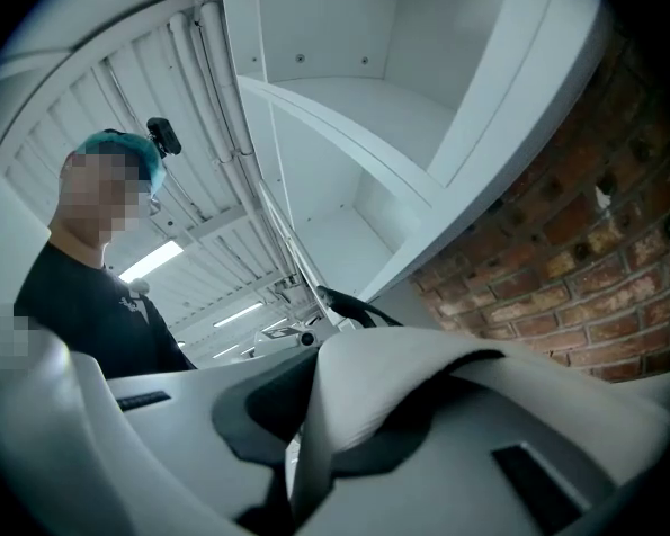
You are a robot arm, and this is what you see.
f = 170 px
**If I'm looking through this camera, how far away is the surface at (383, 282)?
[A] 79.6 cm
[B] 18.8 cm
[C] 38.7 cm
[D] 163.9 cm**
B

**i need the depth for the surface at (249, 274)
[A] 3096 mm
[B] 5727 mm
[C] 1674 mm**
A

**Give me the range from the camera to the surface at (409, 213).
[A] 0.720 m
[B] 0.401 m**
B

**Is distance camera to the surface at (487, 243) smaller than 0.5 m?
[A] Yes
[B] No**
A

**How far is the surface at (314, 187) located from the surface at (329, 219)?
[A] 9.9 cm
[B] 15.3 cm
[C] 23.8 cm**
B

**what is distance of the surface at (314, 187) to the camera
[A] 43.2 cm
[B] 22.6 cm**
A

